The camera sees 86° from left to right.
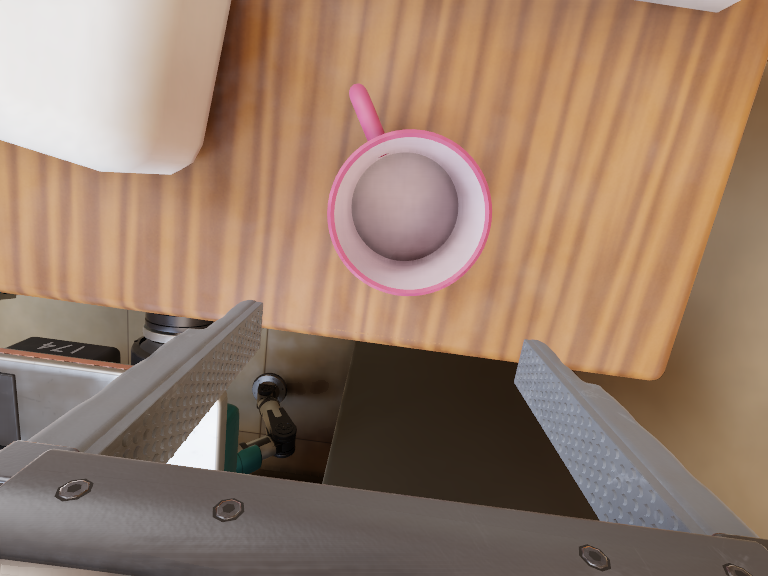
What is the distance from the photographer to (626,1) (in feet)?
0.94

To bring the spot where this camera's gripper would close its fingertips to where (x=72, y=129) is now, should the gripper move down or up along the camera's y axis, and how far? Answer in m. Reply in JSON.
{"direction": "up", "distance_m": 0.108}

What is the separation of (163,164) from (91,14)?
0.274ft

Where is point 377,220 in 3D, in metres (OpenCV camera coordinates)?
(-0.005, -0.052, 0.321)

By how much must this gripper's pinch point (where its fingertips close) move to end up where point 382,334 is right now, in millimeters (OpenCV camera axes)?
(-5, 12, 143)

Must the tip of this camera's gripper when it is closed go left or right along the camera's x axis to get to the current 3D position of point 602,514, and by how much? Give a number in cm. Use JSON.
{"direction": "right", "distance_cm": 6.1}

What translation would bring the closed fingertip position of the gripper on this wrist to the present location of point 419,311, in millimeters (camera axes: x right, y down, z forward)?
(26, -8, 138)

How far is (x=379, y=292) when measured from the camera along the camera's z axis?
34.1cm

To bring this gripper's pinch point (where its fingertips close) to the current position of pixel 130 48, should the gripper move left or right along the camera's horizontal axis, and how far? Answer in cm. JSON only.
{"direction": "left", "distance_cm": 13.1}

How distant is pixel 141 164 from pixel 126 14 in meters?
0.07

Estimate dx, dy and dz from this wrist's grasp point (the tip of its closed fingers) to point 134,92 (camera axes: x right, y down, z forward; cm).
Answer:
(-13.4, -12.9, 1.0)

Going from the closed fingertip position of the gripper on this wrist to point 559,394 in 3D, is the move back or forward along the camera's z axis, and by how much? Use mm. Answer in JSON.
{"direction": "back", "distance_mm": 48}

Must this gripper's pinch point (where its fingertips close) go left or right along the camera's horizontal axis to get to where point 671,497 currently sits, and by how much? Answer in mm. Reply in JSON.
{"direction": "right", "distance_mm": 67}

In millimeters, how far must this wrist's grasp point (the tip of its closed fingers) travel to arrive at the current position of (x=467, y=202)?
126

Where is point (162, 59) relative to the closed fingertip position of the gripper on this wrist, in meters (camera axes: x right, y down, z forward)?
(-0.122, -0.150, 0.016)

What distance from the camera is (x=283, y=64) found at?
0.30 metres

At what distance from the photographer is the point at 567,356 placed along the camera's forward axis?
13.85 inches

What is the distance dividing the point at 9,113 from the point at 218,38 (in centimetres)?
12.5

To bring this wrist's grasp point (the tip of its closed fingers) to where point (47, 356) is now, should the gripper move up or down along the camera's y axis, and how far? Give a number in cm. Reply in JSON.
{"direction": "down", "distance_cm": 5.5}

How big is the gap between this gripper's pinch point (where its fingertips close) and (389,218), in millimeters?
140
